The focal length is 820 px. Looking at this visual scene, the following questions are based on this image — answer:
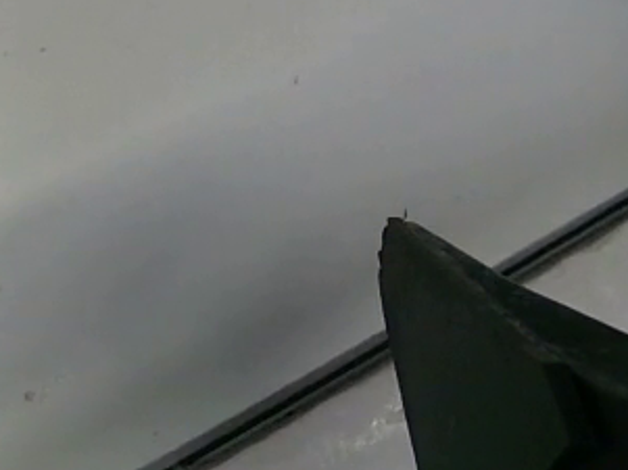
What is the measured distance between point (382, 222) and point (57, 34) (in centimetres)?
15.4

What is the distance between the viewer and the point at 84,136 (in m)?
0.303

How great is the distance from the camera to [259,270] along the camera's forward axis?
33.3 centimetres

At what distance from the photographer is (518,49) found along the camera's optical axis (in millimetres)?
374

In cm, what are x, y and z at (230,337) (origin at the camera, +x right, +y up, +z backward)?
(-3.4, -4.0, -33.0)

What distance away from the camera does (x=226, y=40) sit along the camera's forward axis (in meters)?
0.322

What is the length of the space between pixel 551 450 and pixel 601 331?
20 mm

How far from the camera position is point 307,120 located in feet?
1.108

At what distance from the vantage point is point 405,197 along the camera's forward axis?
357mm

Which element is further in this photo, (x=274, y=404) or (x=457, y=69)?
(x=457, y=69)

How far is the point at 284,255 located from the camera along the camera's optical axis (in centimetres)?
33.7

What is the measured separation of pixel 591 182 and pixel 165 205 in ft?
0.648

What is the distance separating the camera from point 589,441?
0.258 feet

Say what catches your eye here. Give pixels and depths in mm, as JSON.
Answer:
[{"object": "metal rail", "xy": [353, 356], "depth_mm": 352}]

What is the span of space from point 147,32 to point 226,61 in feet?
0.112

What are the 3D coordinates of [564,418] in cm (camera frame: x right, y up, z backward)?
(2.3, -1.7, -8.3)

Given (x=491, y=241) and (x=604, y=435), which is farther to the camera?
(x=491, y=241)

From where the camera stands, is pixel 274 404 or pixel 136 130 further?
pixel 274 404
